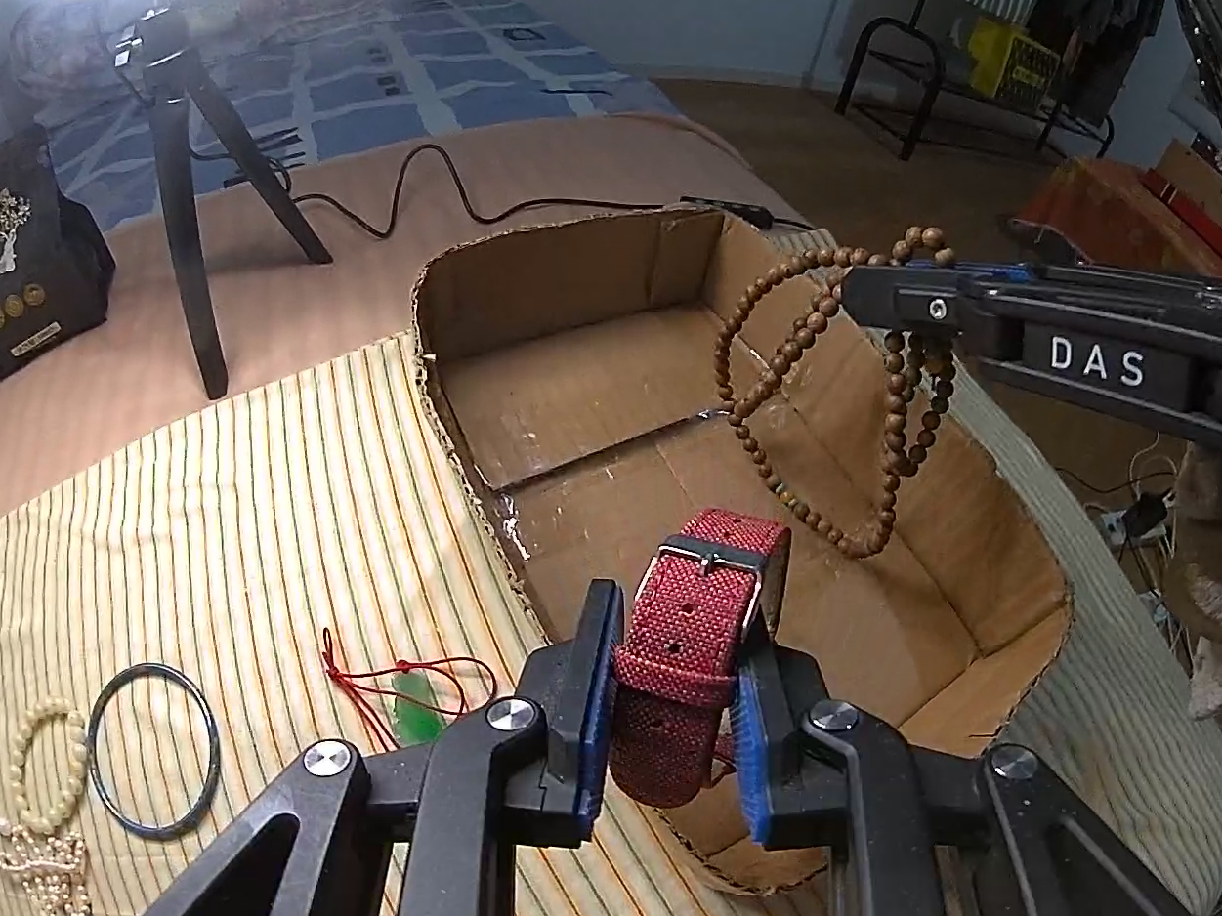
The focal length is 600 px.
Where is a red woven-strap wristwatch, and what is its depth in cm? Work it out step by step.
Position in the image: (705, 582)
Opposite edges: (628, 625), (735, 673)
Apparent span = √((735 − 628)² + (673 − 625)²) = 117 px
True span ≈ 2.0 cm
Depth = focal length × true span ÷ apparent span = 600 × 2.0 ÷ 117 = 10.3 cm
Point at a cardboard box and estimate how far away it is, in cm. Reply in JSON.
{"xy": [565, 344], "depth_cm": 29.4}
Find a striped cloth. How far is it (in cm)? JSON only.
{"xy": [310, 503], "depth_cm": 22.1}
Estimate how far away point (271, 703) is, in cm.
16.8
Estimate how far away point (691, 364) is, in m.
0.301
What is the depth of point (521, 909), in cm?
14.7
